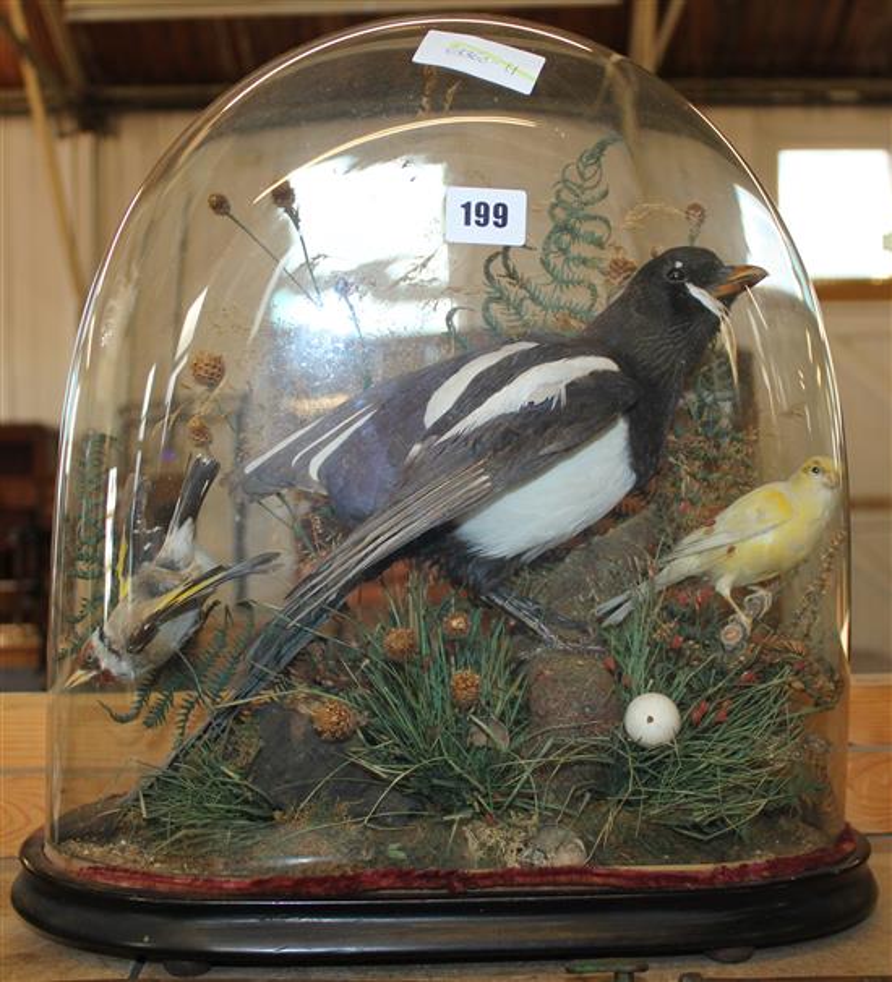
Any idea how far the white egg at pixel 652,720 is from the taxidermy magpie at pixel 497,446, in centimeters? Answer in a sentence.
As the crow flies, the white egg at pixel 652,720 to the taxidermy magpie at pixel 497,446 is 16.3 centimeters.
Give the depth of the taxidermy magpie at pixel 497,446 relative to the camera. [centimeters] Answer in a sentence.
The taxidermy magpie at pixel 497,446 has a depth from the camera of 101.0 centimeters.
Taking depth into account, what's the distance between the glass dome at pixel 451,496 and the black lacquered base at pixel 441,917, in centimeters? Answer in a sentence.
The distance from the glass dome at pixel 451,496 to the black lacquered base at pixel 441,917 is 21.3 centimeters.
